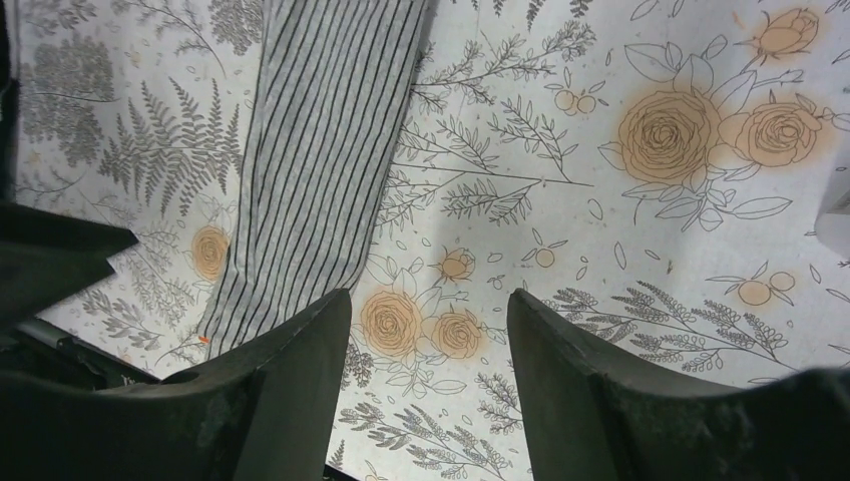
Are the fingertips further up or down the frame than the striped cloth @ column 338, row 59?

Down

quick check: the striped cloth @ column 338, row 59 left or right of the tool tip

Left

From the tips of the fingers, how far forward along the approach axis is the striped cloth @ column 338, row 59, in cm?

Roughly 16.4 centimeters

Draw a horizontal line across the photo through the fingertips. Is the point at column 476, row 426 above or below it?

Below

